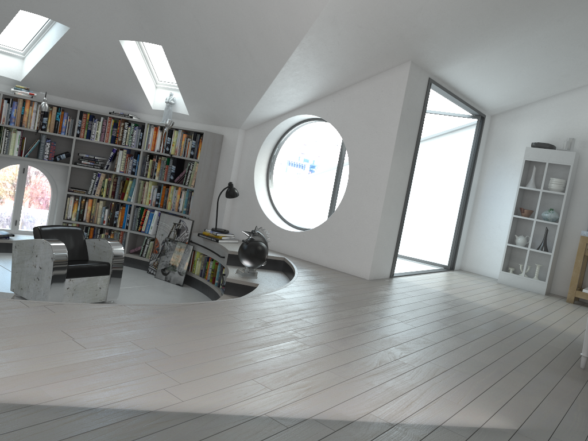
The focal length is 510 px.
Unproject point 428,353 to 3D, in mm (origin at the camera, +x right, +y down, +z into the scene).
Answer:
(897, 988, 3392)

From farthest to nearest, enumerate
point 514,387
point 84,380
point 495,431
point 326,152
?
1. point 326,152
2. point 514,387
3. point 495,431
4. point 84,380

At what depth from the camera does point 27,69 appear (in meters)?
6.57

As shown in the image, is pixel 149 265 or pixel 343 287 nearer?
pixel 343 287

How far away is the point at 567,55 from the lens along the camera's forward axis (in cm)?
603

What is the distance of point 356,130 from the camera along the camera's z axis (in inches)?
232

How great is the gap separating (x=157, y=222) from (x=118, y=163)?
99 cm

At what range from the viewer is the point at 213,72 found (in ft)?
19.7

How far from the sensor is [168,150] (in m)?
7.03

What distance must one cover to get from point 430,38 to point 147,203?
432cm

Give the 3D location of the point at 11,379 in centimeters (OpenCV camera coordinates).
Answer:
(-113, 70, 204)

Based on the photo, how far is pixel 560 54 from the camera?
596 cm

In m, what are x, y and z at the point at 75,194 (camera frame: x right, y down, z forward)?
(-3.01, -0.14, 7.02)

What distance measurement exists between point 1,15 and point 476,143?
6.42 metres

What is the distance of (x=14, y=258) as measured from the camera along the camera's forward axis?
511cm

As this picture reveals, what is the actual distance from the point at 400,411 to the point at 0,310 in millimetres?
2154

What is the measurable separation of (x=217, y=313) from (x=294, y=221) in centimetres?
2318

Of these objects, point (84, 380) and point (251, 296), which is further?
point (251, 296)

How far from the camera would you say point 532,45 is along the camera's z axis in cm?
560

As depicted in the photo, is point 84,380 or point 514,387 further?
point 514,387

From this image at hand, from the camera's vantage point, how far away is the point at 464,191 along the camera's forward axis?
25.2ft

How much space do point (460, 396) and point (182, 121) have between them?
18.6 ft

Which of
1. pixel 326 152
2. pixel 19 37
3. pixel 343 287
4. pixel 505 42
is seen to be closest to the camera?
pixel 343 287
